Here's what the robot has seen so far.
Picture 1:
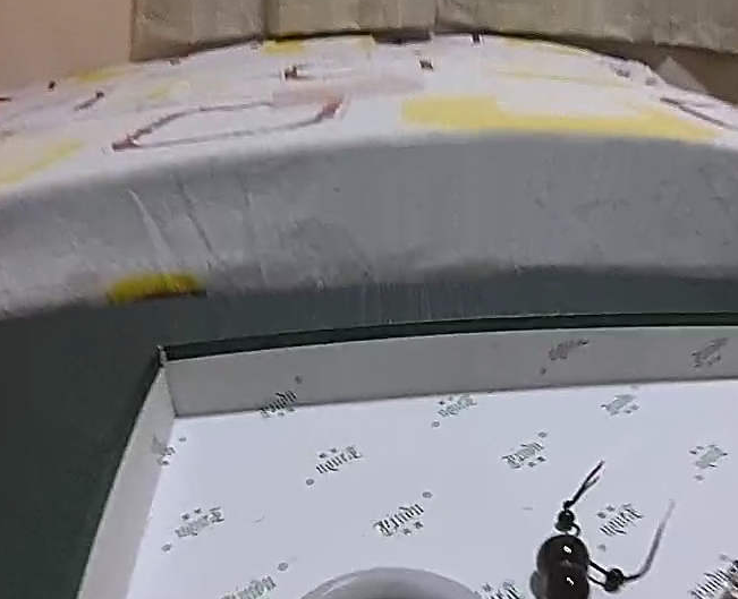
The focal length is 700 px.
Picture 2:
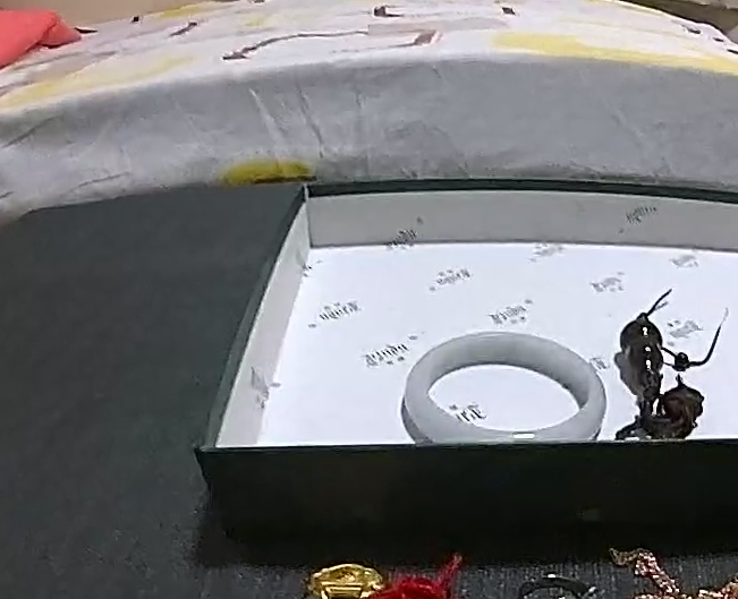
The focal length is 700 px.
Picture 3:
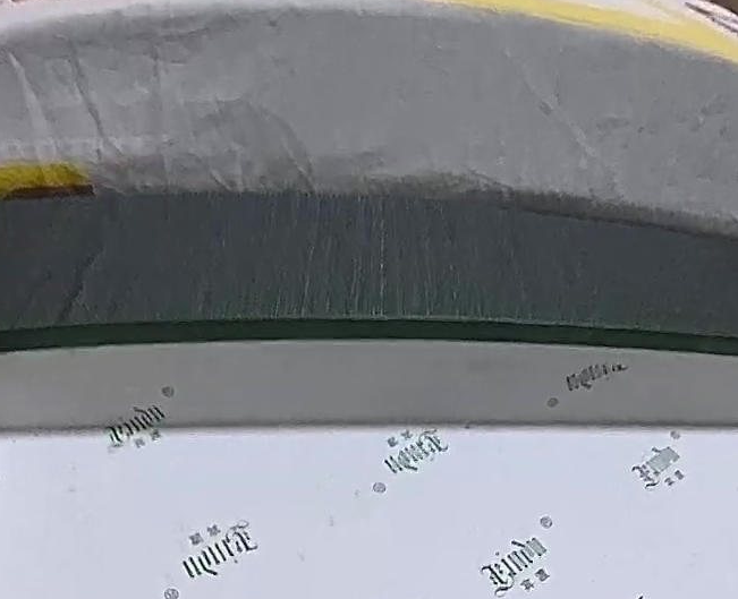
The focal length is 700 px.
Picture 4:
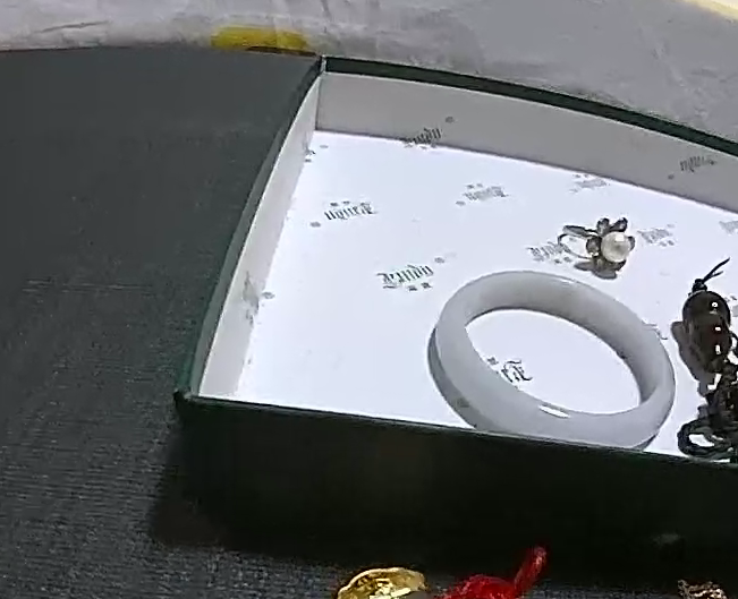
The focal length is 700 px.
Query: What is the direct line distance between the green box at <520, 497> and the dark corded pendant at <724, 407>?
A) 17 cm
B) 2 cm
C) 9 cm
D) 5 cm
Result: C
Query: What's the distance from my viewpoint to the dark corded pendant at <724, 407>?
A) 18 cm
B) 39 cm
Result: A
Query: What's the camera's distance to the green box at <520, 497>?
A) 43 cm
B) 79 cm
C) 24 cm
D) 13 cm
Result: D
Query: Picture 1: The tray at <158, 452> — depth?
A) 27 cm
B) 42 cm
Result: A
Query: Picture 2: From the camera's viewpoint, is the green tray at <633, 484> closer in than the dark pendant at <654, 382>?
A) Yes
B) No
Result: A
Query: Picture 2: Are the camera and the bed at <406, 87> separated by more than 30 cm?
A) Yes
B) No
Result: A
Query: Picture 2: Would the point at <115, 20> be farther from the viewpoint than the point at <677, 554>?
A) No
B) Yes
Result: B
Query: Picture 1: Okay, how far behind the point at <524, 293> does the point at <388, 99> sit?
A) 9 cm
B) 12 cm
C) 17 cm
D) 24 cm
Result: D
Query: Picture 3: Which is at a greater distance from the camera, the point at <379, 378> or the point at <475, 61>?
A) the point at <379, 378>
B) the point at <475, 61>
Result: B
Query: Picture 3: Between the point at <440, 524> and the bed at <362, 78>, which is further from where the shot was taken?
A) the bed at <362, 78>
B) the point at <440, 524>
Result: A
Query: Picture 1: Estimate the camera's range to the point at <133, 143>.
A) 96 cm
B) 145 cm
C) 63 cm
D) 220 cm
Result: C
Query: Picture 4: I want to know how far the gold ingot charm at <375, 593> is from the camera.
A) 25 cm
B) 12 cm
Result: B
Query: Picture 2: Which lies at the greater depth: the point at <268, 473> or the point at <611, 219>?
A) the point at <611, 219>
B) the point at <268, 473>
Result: A
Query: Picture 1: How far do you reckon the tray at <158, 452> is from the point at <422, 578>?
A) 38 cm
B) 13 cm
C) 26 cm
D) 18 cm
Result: B
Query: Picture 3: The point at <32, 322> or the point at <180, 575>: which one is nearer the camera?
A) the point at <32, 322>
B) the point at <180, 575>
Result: B
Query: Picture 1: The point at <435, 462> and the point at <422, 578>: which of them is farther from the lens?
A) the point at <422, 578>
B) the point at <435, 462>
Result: B
